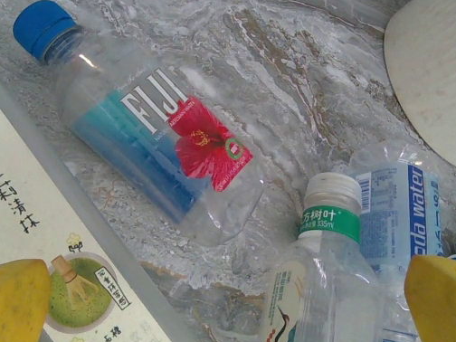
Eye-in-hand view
Q1. If you rotated the image a half turn, which side of the green-collared bottle near (321, 316) would the Fiji bottle near (122, 100) be on, left or right?
A1. right

Q2. Is the green-collared bottle near (321, 316) closer to the left or right edge of the photo?
A2. right

Q3. After a pan to centre the Fiji bottle near (122, 100) that goes twice as far as needed, on which side of centre does the Fiji bottle near (122, 100) end up, right or left?
A3. right

